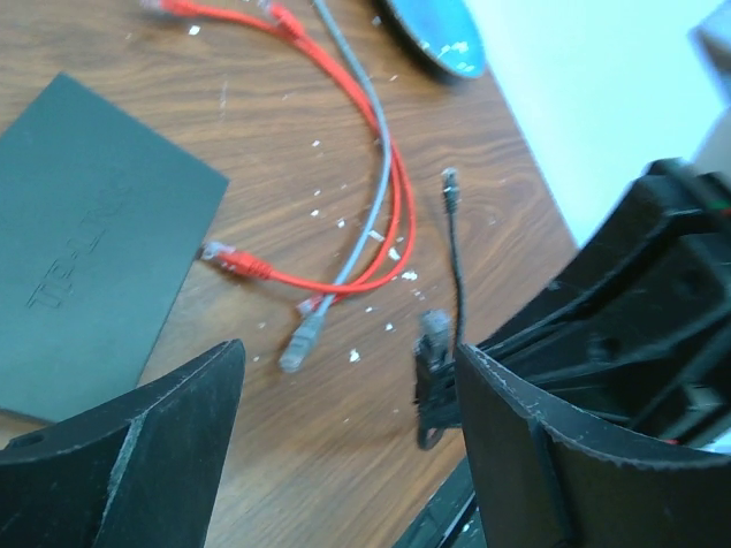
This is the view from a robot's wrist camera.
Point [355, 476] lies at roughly 298 mm from the camera.
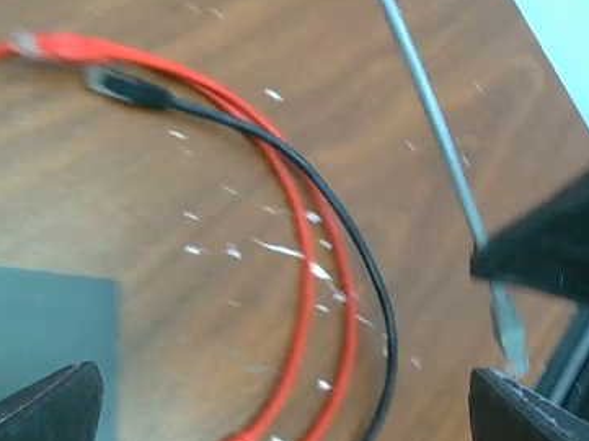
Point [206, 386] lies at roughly 321 mm from the camera.
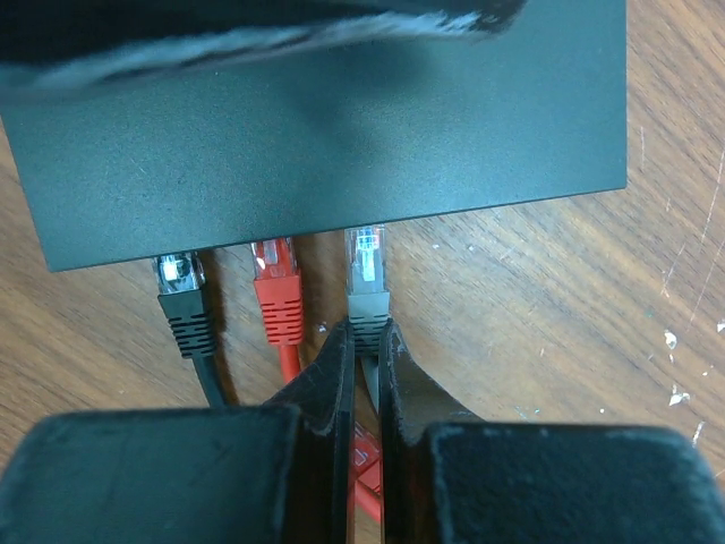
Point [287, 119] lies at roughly 112 mm from the camera.
